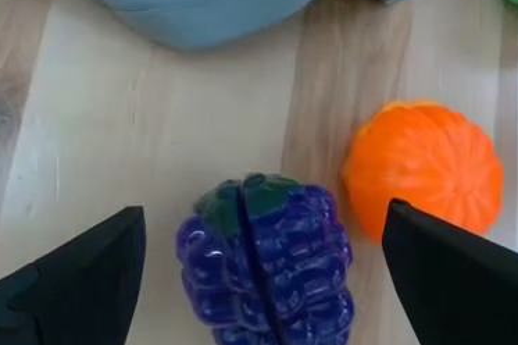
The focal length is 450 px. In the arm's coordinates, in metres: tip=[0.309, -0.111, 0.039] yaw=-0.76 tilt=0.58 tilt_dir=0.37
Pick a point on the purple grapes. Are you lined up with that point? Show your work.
Purple grapes: pixel (265, 276)
Where the gripper would land: (254, 223)
Offset right in the picture ~ 0.003 m
Offset up in the picture ~ -0.014 m
Picture right, in the arm's axes = (cos(yaw), sin(yaw)) = (cos(-0.76), sin(-0.76)) = (0.725, -0.689)
Picture up, in the arm's axes = (-sin(yaw), cos(yaw)) = (0.689, 0.725)
Move = offset right * picture right + offset up * picture up = 0.003 * (0.725, -0.689) + (-0.014) * (0.689, 0.725) = (-0.007, -0.012) m
New position = tip + move = (0.309, -0.111) + (-0.007, -0.012) = (0.302, -0.123) m
Distance to move = sqrt((-0.007)**2 + (-0.012)**2) = 0.014 m
Lined up (within 0.02 m)? 0.014 < 0.02, so yes
